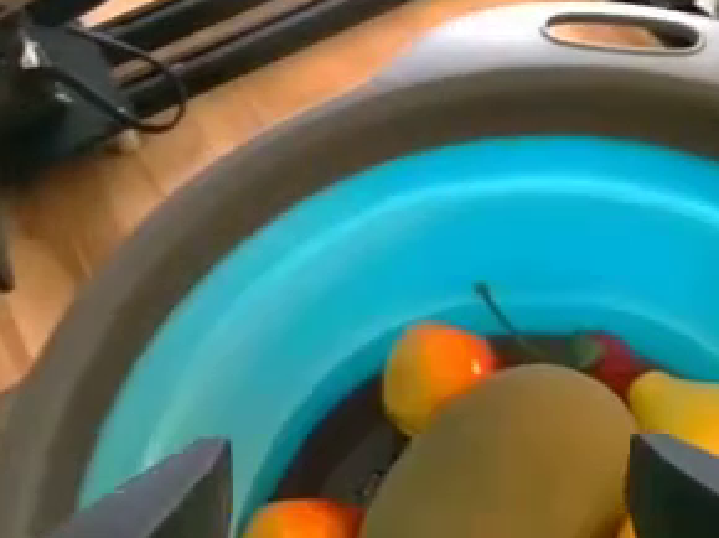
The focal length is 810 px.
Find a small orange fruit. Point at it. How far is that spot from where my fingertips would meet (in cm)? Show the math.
Where the fingertips would meet: at (445, 462), depth ~ 10.9 cm
Small orange fruit: at (442, 358), depth ~ 19.6 cm
Ahead = object depth - fingertip depth = 19.6 - 10.9 = 8.7 cm
Right of the fingertips ~ 0.8 cm
Down from the fingertips ~ -1.0 cm
Total distance = sqrt(ahead**2 + right**2 + down**2) = sqrt(8.7**2 + 0.8**2 + (-1.0)**2) = 8.8 cm
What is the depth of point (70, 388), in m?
0.147
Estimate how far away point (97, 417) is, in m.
0.150
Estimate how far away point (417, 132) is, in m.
0.178
